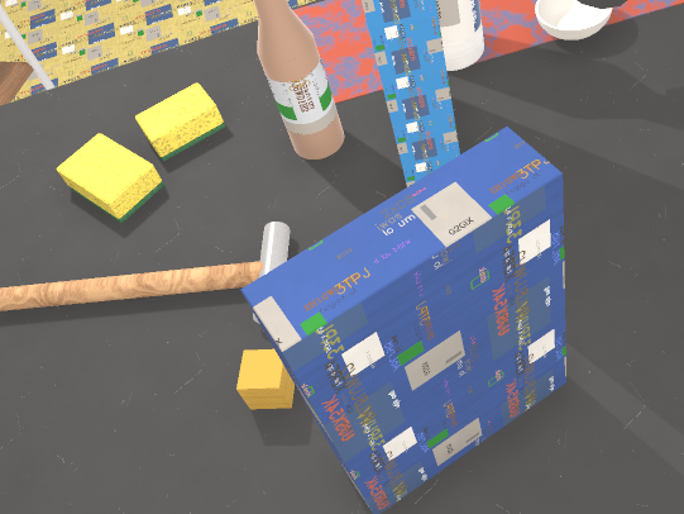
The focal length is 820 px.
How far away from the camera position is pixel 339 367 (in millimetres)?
499

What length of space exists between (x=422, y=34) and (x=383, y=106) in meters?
0.295

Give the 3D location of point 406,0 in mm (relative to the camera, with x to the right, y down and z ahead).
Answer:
(50, -199, 638)

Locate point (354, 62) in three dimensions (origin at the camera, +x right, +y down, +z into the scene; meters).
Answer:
(0.016, -0.240, 1.016)

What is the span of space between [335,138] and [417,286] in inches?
18.19

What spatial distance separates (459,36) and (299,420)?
0.475 m

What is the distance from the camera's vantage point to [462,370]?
584mm

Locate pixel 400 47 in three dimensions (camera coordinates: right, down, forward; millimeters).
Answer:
(48, -172, 672)

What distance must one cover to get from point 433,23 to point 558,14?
0.387m

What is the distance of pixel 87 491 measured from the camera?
744mm

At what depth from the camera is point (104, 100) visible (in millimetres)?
1083

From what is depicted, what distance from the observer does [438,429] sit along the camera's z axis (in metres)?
0.625

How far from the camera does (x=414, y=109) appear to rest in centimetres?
72.6

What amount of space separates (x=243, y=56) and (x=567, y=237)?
1.674 ft

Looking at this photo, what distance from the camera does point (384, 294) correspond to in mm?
475

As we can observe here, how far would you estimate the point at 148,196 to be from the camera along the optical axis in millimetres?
950

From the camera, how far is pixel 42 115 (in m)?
1.093
